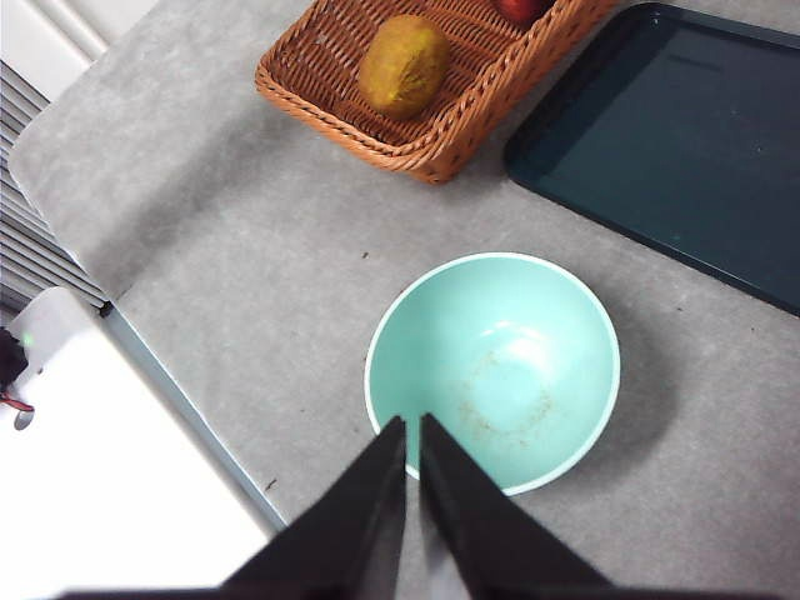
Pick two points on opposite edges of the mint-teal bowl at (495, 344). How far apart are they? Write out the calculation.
Actual size ~ 11.1 cm
Edge pixels: (370, 347), (616, 393)
Apparent size = sqrt((616 - 370)**2 + (393 - 347)**2) = 250 px
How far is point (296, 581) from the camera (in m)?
0.07
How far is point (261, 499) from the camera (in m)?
0.34
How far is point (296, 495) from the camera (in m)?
0.32
